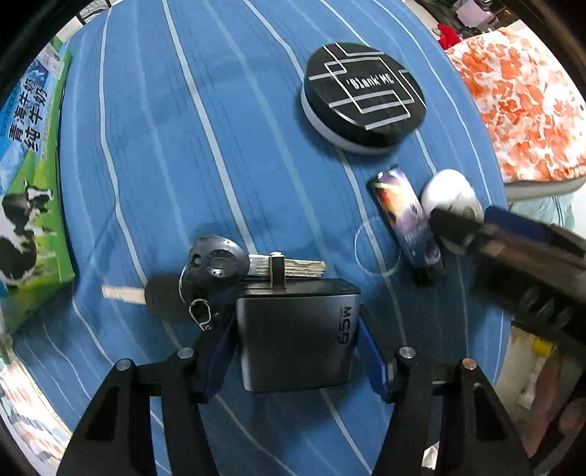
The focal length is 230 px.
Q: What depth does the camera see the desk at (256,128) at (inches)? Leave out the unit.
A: 4.5
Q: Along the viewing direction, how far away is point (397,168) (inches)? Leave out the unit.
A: 4.7
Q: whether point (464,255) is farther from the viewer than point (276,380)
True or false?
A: True
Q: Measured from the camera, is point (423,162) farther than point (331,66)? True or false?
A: True
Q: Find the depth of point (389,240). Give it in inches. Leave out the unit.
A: 5.0
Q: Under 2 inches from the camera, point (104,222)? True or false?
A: False
